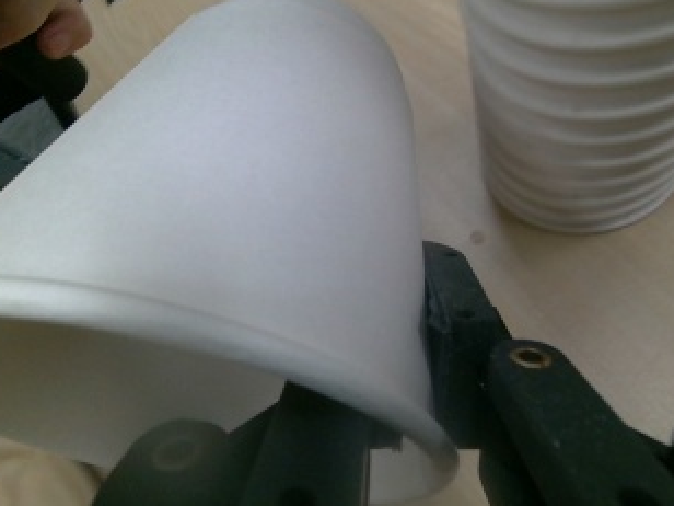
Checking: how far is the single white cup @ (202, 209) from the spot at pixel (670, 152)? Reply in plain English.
The direct distance between the single white cup @ (202, 209) and the spot at pixel (670, 152) works out to 157 millimeters.
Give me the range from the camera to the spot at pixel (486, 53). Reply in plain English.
From where the picture was taken, the spot at pixel (486, 53) is about 143 millimeters away.
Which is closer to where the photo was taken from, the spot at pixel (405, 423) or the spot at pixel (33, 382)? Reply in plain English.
Between the spot at pixel (405, 423) and the spot at pixel (33, 382), the one that comes first in depth is the spot at pixel (405, 423).
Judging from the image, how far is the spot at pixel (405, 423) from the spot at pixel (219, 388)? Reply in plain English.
Between the spot at pixel (405, 423) and the spot at pixel (219, 388), the distance is 110 millimeters.
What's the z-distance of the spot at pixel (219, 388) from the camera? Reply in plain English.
From where the picture was taken, the spot at pixel (219, 388) is about 165 millimeters away.
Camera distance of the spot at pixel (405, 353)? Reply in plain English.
The distance between the lens and the spot at pixel (405, 353) is 77 millimeters.
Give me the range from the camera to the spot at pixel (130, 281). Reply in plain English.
Seen from the camera, the spot at pixel (130, 281) lies at a depth of 59 millimeters.
